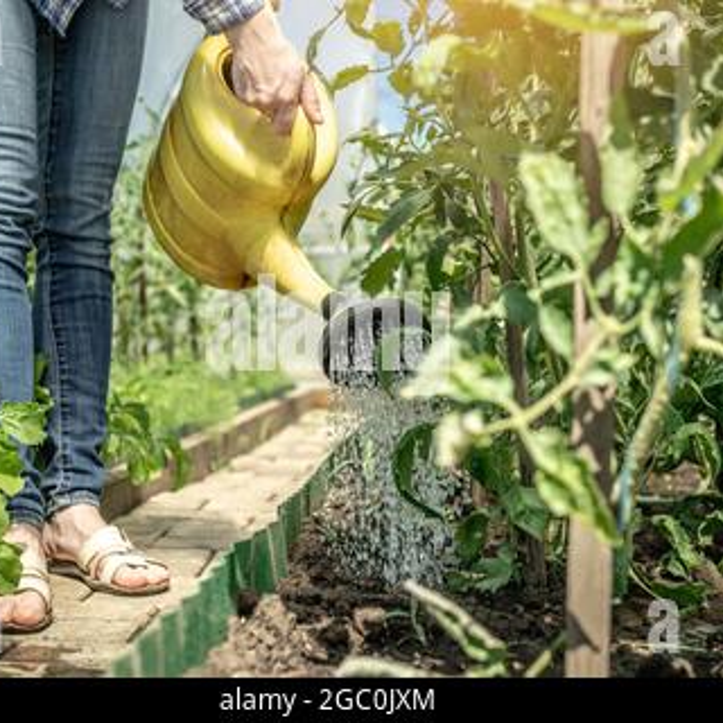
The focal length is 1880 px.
[INFO] range to the white sandal located at <109, 563>: 3.17 m
[INFO] the yellow watering can distance to camera: 3.15 m
[INFO] the spot at <236, 152> depth: 3.10 m
[INFO] farther object (the spot at <59, 179> | the spot at <3, 437>): The spot at <59, 179>
